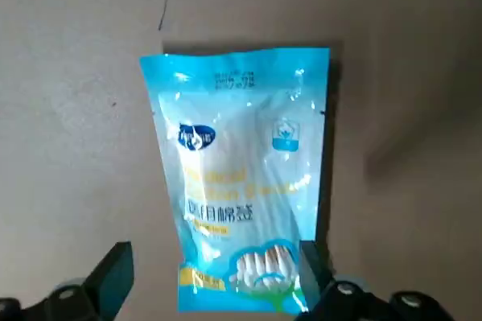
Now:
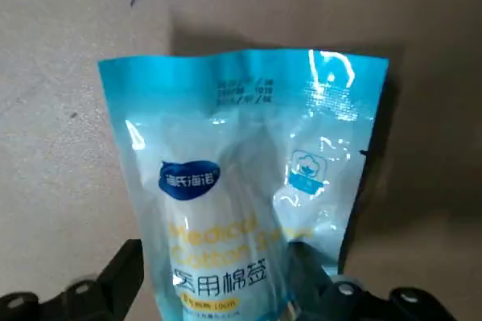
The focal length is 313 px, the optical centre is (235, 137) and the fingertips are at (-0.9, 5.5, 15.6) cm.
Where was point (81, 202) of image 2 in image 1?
[118, 168]
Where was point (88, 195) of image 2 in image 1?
[124, 163]
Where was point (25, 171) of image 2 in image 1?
[77, 145]
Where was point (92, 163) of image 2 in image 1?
[127, 138]
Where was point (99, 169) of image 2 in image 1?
[132, 143]
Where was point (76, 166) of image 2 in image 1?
[115, 140]
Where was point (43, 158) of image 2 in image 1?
[91, 134]
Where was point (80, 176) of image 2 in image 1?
[118, 148]
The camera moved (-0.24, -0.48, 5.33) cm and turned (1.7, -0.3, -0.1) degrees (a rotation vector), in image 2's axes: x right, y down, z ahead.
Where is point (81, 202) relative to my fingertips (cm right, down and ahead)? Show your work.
Match in image 1: (118, 168)
Lens distortion: small
With the camera's turn undone = (118, 168) rotated by (-1.7, 0.3, 0.1) degrees = (119, 177)
Shift in x = 119 - 81 = 38 px
Pixels from centre = 119 - 235 = -116 px
Depth = (focal length * move right - pixels from centre * move ahead) / shift = (313 * (-0.24) - (-116) * 5.33) / 38 = (-75.12 - (-618.28)) / 38 = 543.16 / 38 = 14.3 cm
Right of the camera = (x - centre x) * depth / focal length = (81 - 235) * 14.3 / 313 = -7.0 cm
Down from the camera = (y - centre y) * depth / focal length = (202 - 137) * 14.3 / 313 = 3.0 cm
Offset = (right, down, depth) - fingertips = (-7.0, 3.0, 14.3) - (-0.9, 5.5, 15.6) = (-6.1, -2.5, -1.3) cm
Between the fingers? no
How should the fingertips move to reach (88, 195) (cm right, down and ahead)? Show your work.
Match in image 1: (124, 163)
Lens distortion: small
With the camera's turn undone = (124, 163) rotated by (-1.7, 0.3, 0.1) degrees = (125, 172)
Shift in x = 125 - 88 = 37 px
Pixels from centre = 125 - 235 = -110 px
Depth = (focal length * move right - pixels from centre * move ahead) / shift = (313 * (-0.24) - (-110) * 5.33) / 37 = (-75.12 - (-586.3)) / 37 = 511.18 / 37 = 13.8 cm
Right of the camera = (x - centre x) * depth / focal length = (88 - 235) * 13.8 / 313 = -6.5 cm
Down from the camera = (y - centre y) * depth / focal length = (195 - 137) * 13.8 / 313 = 2.6 cm
Offset = (right, down, depth) - fingertips = (-6.5, 2.6, 13.8) - (-0.9, 5.5, 15.6) = (-5.6, -2.9, -1.8) cm
Between the fingers? no
